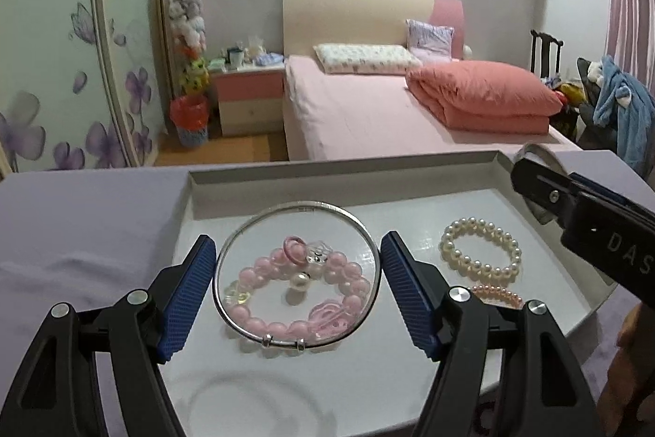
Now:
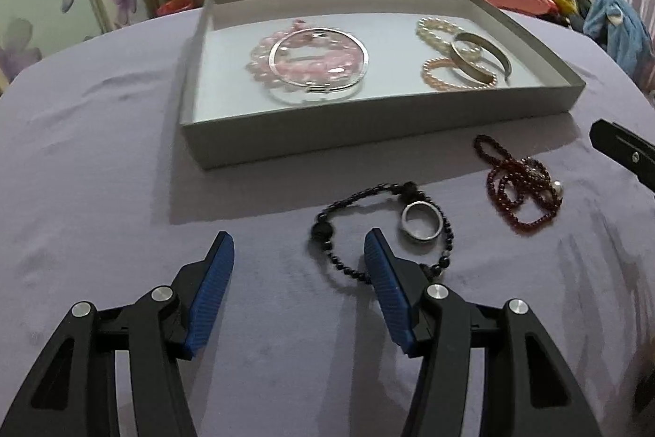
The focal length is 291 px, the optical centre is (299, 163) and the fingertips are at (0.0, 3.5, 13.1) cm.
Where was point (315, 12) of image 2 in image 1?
[314, 197]
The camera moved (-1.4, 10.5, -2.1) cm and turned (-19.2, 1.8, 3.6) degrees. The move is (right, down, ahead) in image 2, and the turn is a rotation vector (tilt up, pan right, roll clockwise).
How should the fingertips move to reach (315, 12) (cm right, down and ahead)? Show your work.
Same point in image 1: (314, 197)
Lens distortion: too large to triangulate
Depth by eye ~ 27.7 cm
Right of the camera ~ 1.8 cm
Down from the camera ~ -15.9 cm
Offset = (right, down, depth) - fingertips = (1.8, -15.9, 27.7) - (0.0, 3.5, 13.1) = (1.8, -19.4, 14.6) cm
Between the fingers? no
